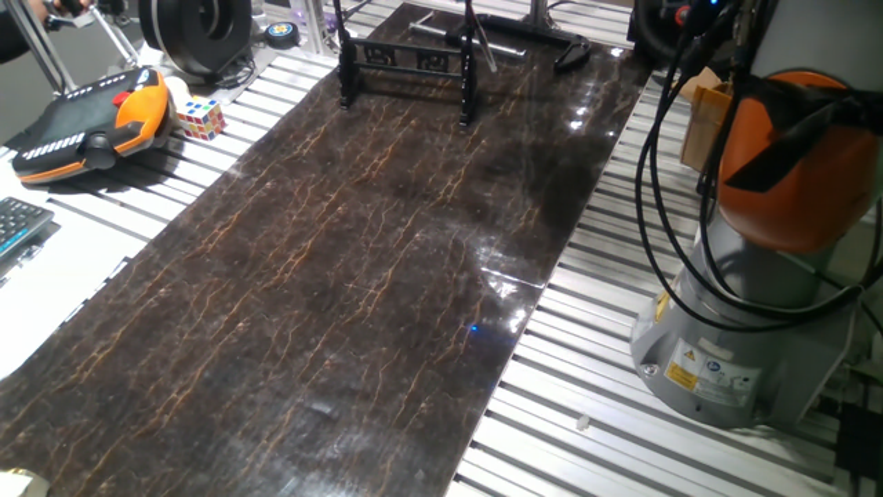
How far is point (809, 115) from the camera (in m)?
0.46
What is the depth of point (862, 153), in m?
0.46
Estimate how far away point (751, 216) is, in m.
0.51
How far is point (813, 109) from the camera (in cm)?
45.9
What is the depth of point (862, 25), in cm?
42.8
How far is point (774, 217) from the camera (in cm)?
49.8
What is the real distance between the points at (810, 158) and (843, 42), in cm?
8.2
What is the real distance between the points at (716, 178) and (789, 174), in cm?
6.7
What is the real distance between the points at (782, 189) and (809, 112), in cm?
6.0
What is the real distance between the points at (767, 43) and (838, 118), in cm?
7.9
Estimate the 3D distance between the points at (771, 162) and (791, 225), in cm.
5.3
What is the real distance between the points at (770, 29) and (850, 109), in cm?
8.6
